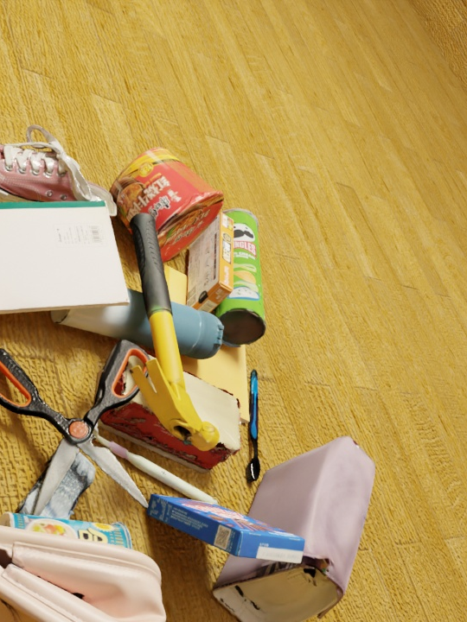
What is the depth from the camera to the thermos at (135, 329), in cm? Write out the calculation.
Opposite edges: (53, 311), (216, 354)
Actual size parallel to the image plane ~ 20.4 cm
Size in pixels = sqrt((216 - 53)**2 + (354 - 311)**2) = 169 px
Focal length ~ 790 px
Distance = focal length * actual size / size in pixels = 790 * 20.4 / 169 = 95.4 cm
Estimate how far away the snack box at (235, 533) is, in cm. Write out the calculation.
Opposite edges: (149, 502), (302, 558)
Actual size parallel to the image plane ~ 16.6 cm
Size in pixels = sqrt((302 - 149)**2 + (558 - 502)**2) = 163 px
Distance = focal length * actual size / size in pixels = 790 * 16.6 / 163 = 80.5 cm
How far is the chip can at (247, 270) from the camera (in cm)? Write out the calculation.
Opposite edges: (233, 208), (242, 345)
Actual size parallel to the image plane ~ 19.6 cm
Size in pixels = sqrt((242 - 233)**2 + (345 - 208)**2) = 137 px
Distance = focal length * actual size / size in pixels = 790 * 19.6 / 137 = 113.0 cm
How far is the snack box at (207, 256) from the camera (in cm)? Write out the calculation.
Opposite edges: (213, 219), (212, 311)
Actual size parallel to the image plane ~ 12.7 cm
Size in pixels = sqrt((213 - 212)**2 + (311 - 219)**2) = 92 px
Distance = focal length * actual size / size in pixels = 790 * 12.7 / 92 = 109.1 cm
